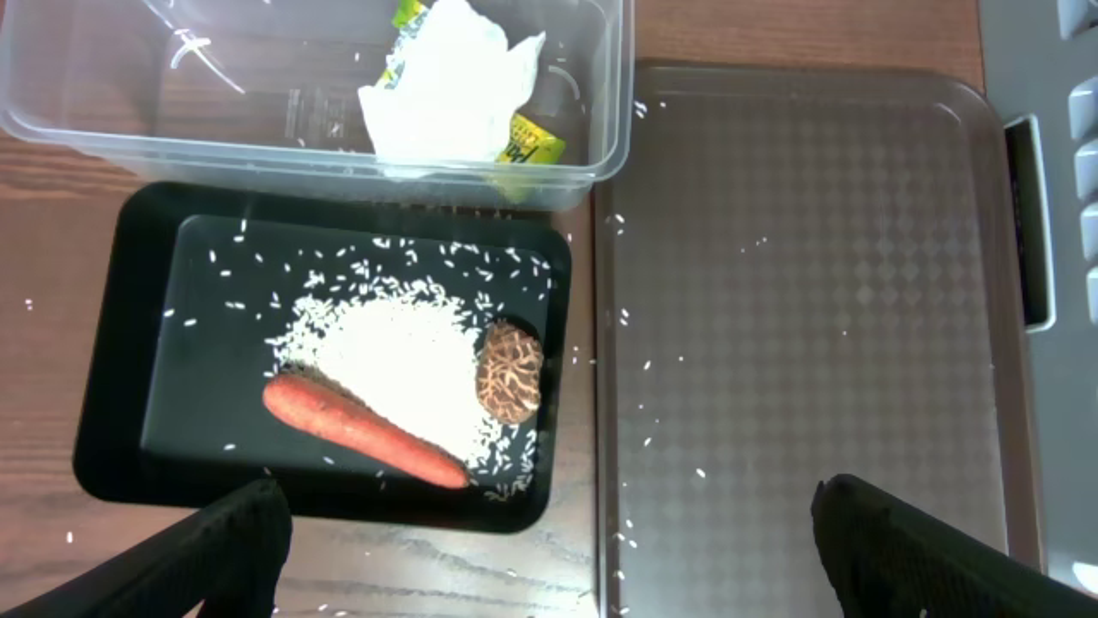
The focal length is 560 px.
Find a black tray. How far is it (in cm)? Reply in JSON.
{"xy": [120, 402], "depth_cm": 33.9}
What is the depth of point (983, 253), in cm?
39.8
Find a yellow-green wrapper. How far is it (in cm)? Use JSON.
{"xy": [532, 143], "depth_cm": 38.1}
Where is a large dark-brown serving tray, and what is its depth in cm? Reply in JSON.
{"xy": [805, 290], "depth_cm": 38.8}
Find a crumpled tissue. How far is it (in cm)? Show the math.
Location: (450, 88)
Endpoints: (386, 66), (513, 117)
Size in pixels = √((513 - 386)² + (117 - 66)²) = 137 px
Actual size ≈ 8.3 cm
Distance = focal length · actual size / size in pixels = 560 · 8.3 / 137 = 33.9 cm
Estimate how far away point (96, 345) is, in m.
0.33
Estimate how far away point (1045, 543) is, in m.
0.37
